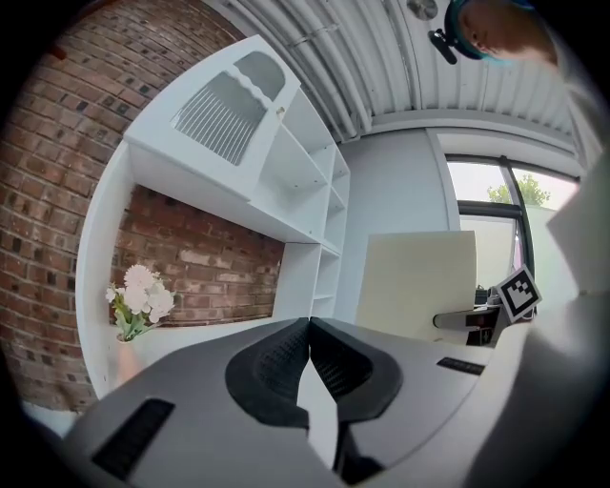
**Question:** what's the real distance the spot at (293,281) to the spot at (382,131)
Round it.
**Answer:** 175 centimetres

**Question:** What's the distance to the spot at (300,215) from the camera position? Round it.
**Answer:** 75 centimetres

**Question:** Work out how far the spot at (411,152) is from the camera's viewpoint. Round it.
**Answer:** 107 centimetres

